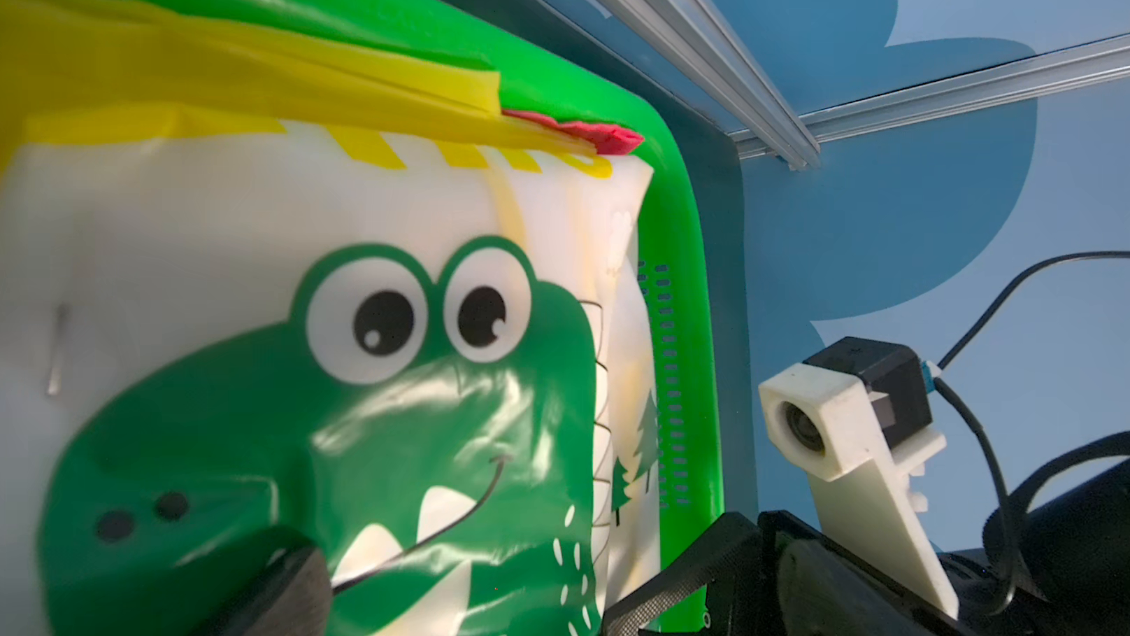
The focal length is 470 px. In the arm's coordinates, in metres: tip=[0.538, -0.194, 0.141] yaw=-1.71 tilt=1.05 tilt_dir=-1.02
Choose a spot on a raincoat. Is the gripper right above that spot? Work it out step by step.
Raincoat: pixel (402, 411)
Spot straight below the gripper: (452, 496)
Error right in the image: about -0.015 m
Error up in the image: about 0.021 m
Image right, in the arm's axes = (cos(yaw), sin(yaw)) = (cos(-1.71), sin(-1.71)) = (-0.139, -0.990)
Image up, in the arm's axes = (-sin(yaw), cos(yaw)) = (0.990, -0.139)
Move = error right * image right + error up * image up = -0.015 * (-0.139, -0.990) + 0.021 * (0.990, -0.139) = (0.023, 0.012) m
Target = tip + move = (0.538, -0.194) + (0.023, 0.012) = (0.561, -0.182) m
Distance to move = sqrt(0.023^2 + 0.012^2) = 0.026 m
Lined up (within 0.02 m)? 0.026 >= 0.02, so no
